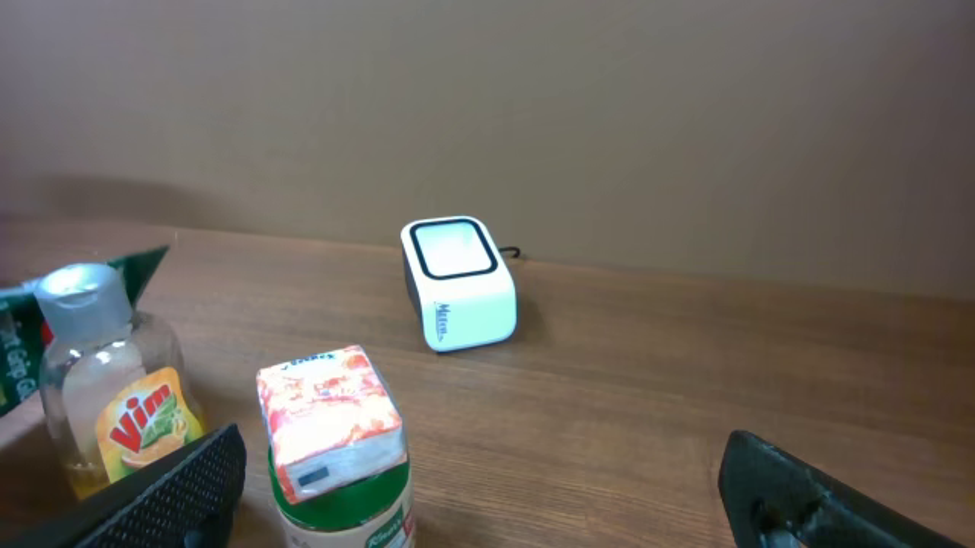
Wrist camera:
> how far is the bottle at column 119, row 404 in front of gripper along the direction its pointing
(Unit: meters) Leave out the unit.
0.110
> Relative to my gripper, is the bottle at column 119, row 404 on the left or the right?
left
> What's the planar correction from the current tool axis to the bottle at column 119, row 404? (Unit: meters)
0.171 left; 0.080 down
